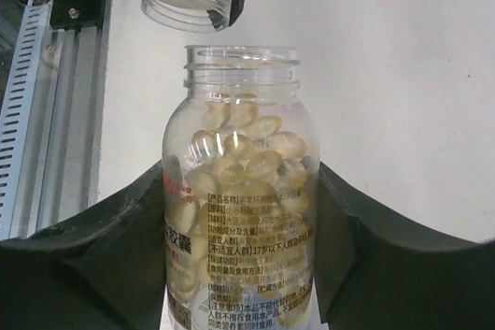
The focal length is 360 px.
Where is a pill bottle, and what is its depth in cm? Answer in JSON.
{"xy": [240, 140], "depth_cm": 9.7}
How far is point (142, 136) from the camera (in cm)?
39.5
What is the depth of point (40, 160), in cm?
39.6
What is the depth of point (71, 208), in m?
0.37
